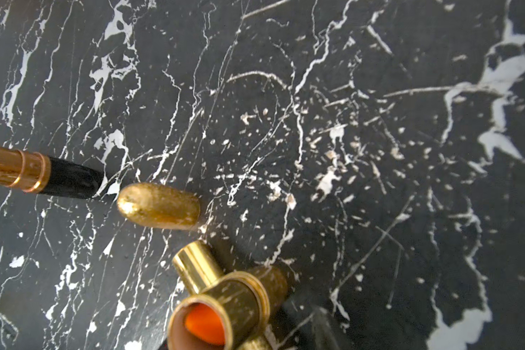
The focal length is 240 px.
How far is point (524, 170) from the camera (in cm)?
8.5
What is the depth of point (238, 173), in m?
0.12
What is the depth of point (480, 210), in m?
0.09
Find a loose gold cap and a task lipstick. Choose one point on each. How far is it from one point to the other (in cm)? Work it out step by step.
Loose gold cap: at (158, 206), depth ≈ 9.7 cm
Task lipstick: at (210, 322), depth ≈ 6.2 cm
Difference in the image plane ≈ 3.8 cm
Depth difference = 9.7 − 6.2 = 3.5 cm
Distance = √(difference in the image plane² + depth difference²) = √(3.8² + 3.5²) = 5.2 cm
